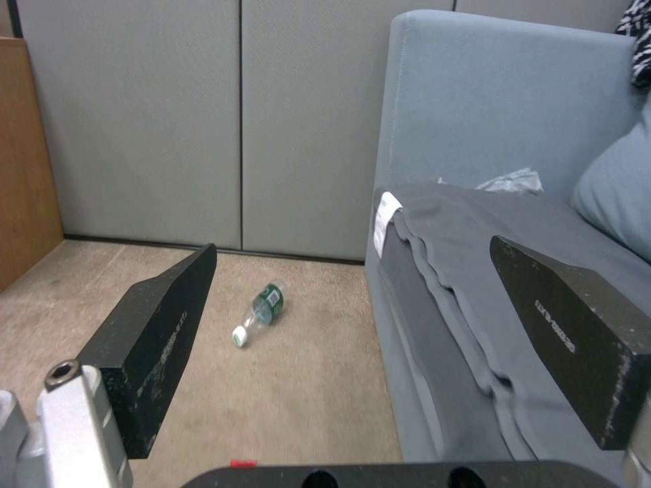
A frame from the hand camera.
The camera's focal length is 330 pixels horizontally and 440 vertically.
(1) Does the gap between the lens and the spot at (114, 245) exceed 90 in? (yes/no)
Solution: no
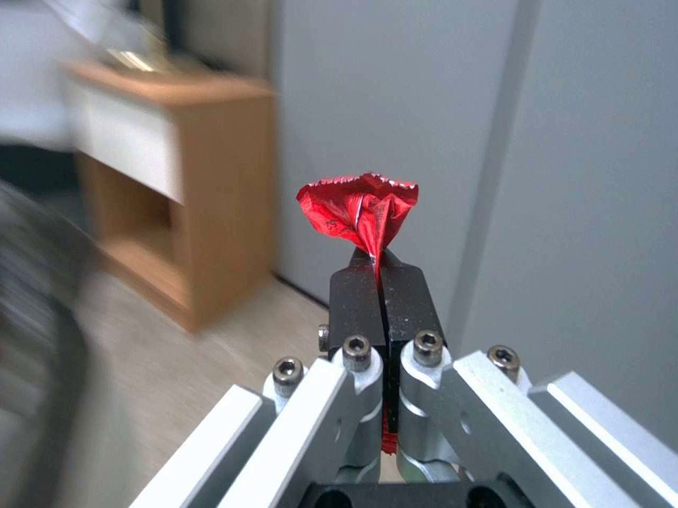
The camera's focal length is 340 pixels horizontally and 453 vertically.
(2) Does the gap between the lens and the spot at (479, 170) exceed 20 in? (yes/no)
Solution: yes
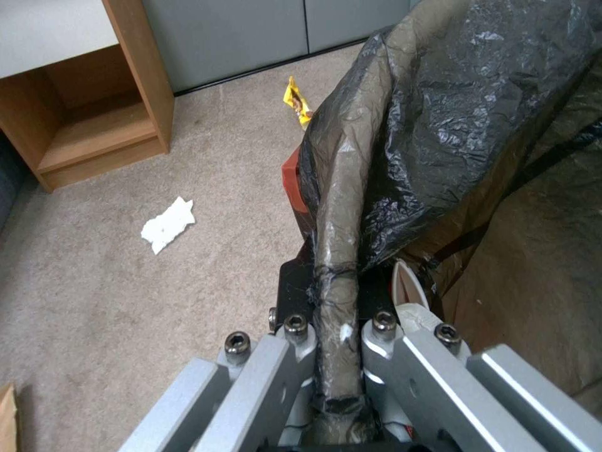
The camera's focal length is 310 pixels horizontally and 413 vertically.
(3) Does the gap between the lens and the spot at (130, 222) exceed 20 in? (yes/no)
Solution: yes
